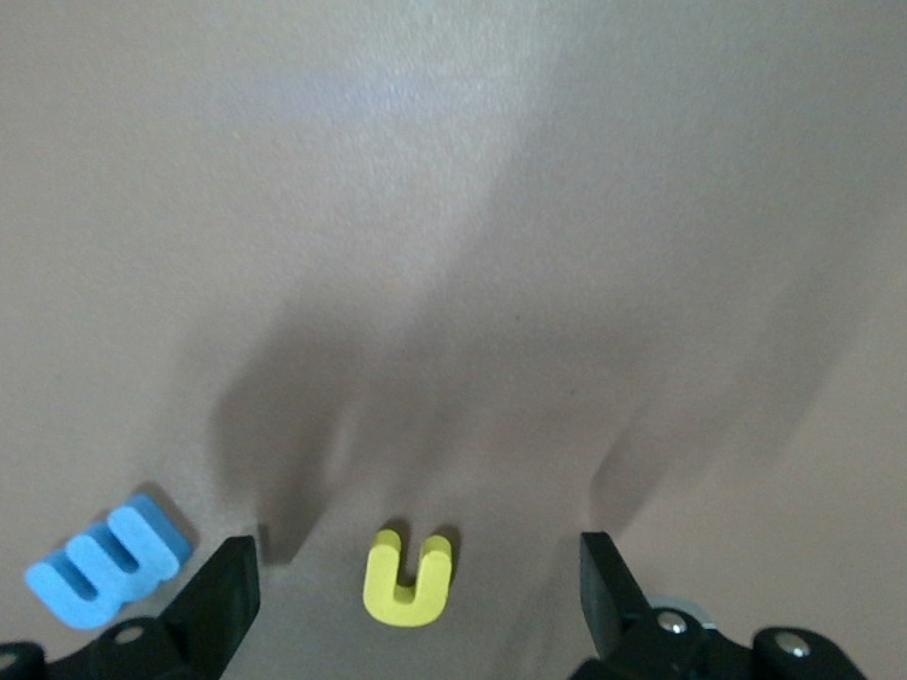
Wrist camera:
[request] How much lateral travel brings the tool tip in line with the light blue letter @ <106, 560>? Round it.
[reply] left 8 centimetres
